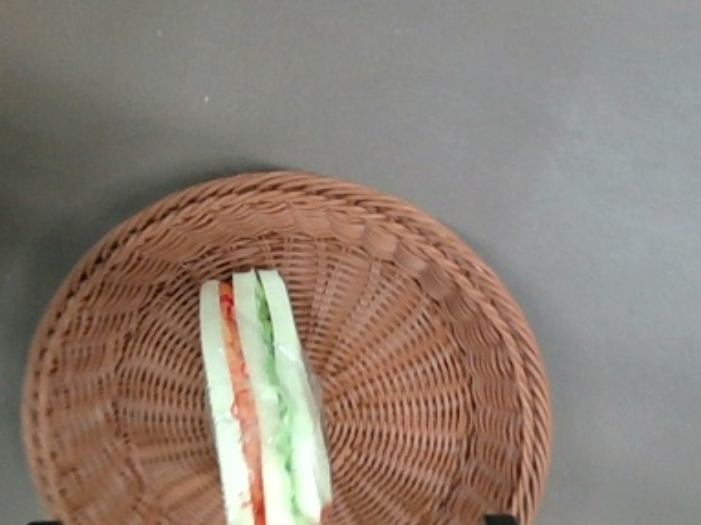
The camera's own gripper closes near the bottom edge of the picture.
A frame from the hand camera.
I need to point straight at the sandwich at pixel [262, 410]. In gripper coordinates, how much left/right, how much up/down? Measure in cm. 4.0 cm to the left and 3.8 cm down
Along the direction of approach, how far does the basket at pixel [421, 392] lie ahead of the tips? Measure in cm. roughly 25.7 cm
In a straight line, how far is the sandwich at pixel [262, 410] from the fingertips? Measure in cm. roughly 19.2 cm
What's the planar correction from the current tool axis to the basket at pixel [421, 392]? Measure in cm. 4.4 cm to the right and 5.1 cm down
